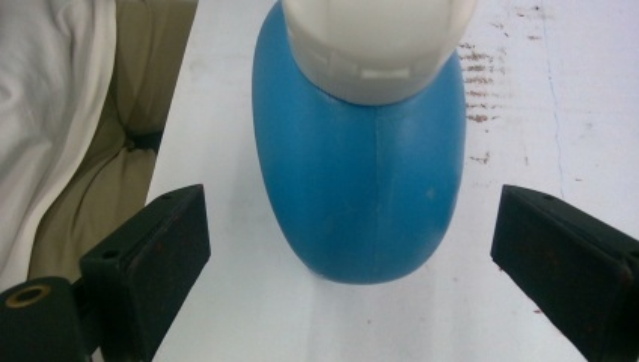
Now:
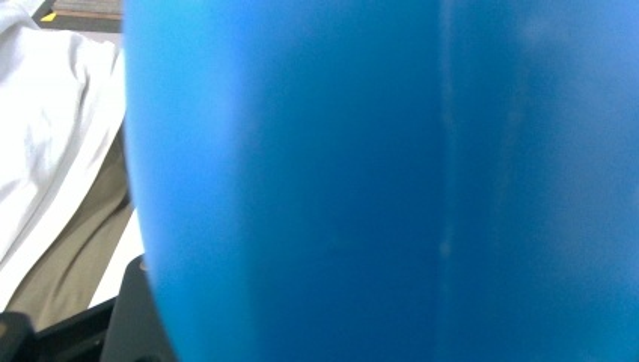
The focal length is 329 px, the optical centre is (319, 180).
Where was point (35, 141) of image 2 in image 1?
[38, 98]
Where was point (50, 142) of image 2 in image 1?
[52, 98]
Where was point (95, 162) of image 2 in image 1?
[93, 114]
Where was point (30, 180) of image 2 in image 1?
[42, 134]
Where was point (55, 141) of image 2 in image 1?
[55, 97]
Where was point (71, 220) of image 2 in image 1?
[83, 170]
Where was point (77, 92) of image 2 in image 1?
[65, 46]
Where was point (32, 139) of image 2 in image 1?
[35, 97]
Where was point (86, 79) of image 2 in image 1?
[69, 30]
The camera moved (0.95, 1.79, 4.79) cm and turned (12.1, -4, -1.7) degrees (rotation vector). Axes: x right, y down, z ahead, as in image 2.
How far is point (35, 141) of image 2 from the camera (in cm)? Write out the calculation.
Match in image 1: (38, 98)
Lens distortion: small
Corrected for the turn = (38, 98) rotated by (-12.1, 4, 1.7) degrees = (84, 164)
Shift in x = 84 - 35 = 49 px
Pixels from centre = 84 - 319 = -235 px
Depth = (focal length * move right - pixels from centre * move ahead) / shift = (329 * 0.95 - (-235) * 4.79) / 49 = (312.55 - (-1125.65)) / 49 = 1438.2 / 49 = 29.4 cm
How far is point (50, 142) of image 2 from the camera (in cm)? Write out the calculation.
Match in image 1: (52, 98)
Lens distortion: small
Corrected for the turn = (52, 98) rotated by (-12.1, 4, 1.7) degrees = (97, 165)
Shift in x = 97 - 50 = 47 px
Pixels from centre = 97 - 319 = -222 px
Depth = (focal length * move right - pixels from centre * move ahead) / shift = (329 * 0.95 - (-222) * 4.79) / 47 = (312.55 - (-1063.38)) / 47 = 1375.93 / 47 = 29.3 cm
